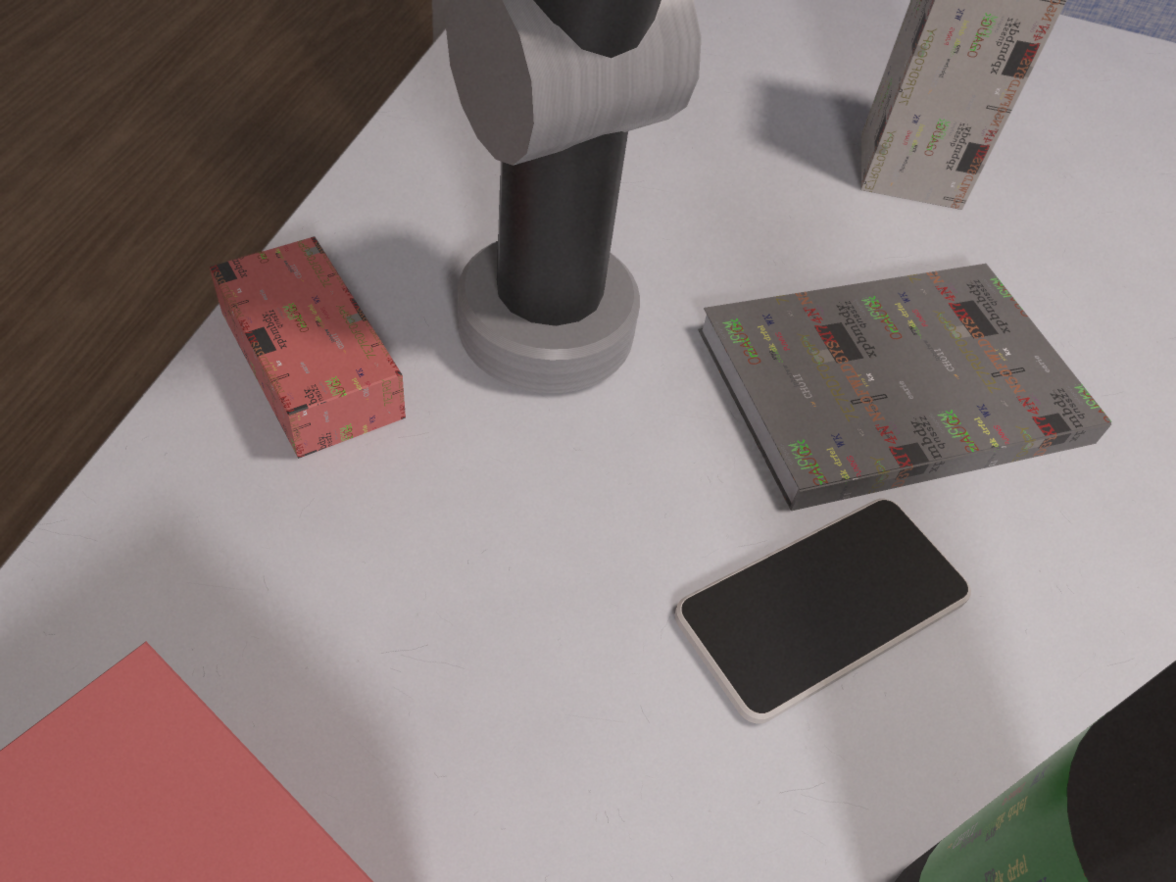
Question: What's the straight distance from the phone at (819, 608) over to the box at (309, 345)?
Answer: 28.6 centimetres

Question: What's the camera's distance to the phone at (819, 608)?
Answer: 46.8 centimetres

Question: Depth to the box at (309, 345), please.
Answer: 50.1 centimetres

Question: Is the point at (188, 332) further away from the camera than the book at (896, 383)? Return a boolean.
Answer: true

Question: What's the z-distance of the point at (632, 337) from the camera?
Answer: 55.4 centimetres

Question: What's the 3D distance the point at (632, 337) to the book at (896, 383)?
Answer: 15.0 centimetres

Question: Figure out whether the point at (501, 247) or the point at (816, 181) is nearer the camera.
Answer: the point at (501, 247)

